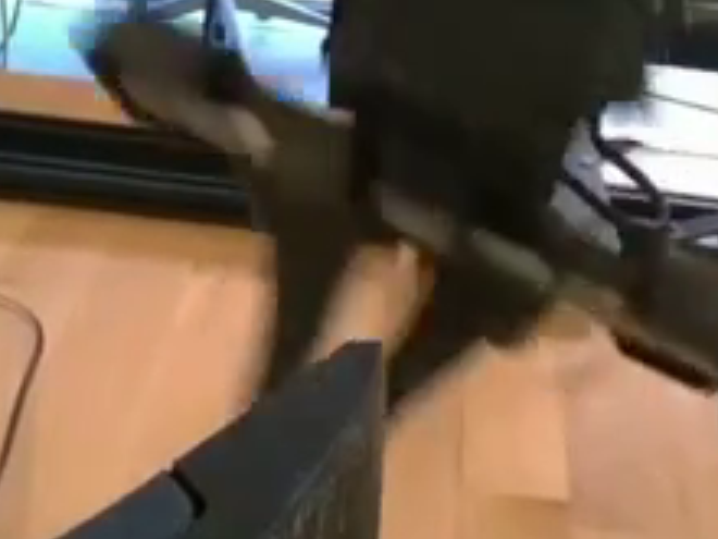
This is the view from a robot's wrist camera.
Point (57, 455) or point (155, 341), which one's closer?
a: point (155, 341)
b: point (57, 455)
b
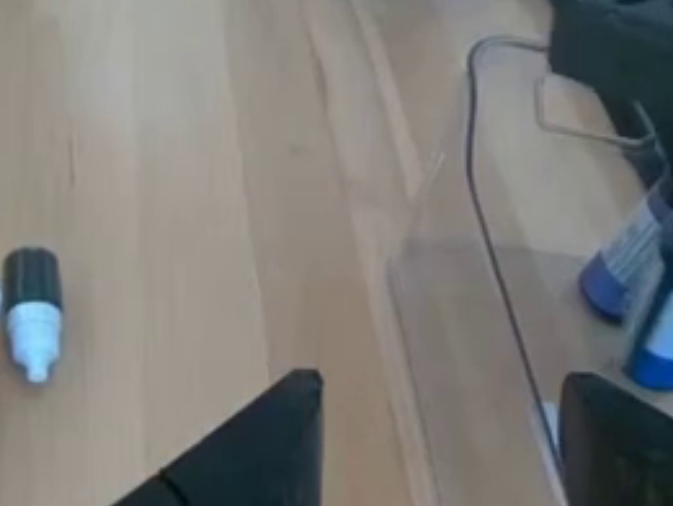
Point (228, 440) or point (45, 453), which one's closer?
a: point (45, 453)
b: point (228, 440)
b
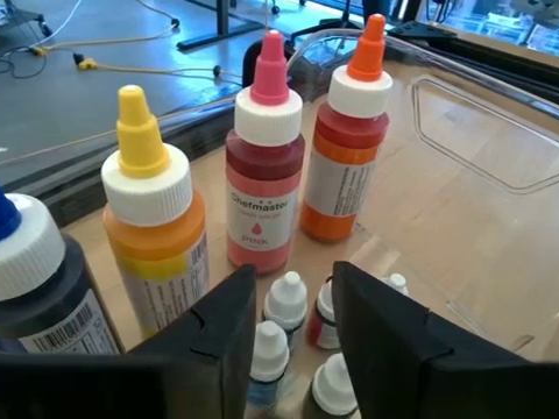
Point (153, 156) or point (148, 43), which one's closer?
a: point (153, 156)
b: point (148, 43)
a
